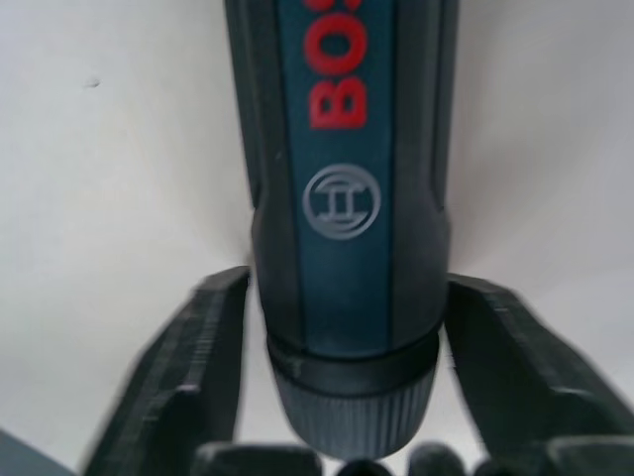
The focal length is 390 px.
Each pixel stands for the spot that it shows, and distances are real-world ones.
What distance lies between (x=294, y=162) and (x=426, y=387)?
2.18 inches

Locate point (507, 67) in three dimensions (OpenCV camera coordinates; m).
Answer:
(0.035, -0.031, 0.072)

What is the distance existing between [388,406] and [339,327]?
0.072 feet

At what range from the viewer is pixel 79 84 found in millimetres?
76

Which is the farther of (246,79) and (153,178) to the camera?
(153,178)

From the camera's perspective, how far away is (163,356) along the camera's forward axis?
0.207 feet

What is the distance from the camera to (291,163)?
0.061 meters

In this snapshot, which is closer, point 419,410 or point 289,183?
point 289,183

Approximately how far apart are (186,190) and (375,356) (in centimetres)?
5.3

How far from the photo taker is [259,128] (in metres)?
0.063

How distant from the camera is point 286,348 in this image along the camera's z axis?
77 millimetres

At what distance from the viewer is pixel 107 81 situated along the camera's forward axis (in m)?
0.075

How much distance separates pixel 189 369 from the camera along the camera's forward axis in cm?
6.1

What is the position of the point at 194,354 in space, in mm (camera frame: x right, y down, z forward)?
(-21, 20, 64)

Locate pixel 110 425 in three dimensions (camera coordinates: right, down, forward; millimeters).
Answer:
(-30, 28, 56)

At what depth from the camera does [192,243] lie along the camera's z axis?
93 mm

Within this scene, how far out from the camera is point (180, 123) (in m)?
0.079

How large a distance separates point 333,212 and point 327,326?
0.070 ft

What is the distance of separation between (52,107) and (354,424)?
0.294 feet
